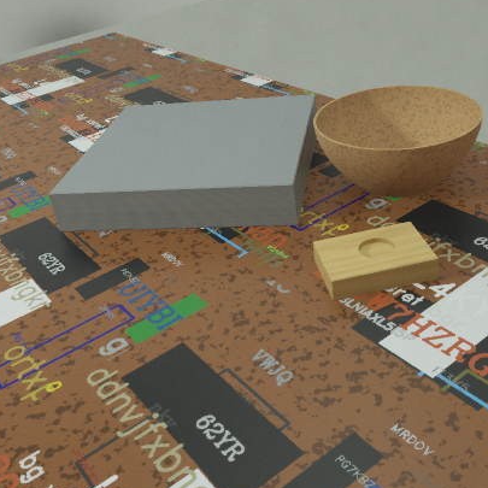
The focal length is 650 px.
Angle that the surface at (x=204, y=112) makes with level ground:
0°
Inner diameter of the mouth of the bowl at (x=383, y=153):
11.4cm
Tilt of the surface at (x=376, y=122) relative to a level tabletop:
60°
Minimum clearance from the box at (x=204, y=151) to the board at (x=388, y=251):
4.4cm
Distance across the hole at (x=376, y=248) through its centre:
2.2cm
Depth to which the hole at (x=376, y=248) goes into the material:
0.3cm
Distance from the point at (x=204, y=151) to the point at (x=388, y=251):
17.4cm
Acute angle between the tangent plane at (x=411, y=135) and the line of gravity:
38°
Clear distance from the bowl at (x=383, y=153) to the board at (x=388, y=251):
3.7cm
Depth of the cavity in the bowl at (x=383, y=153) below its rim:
4.8cm
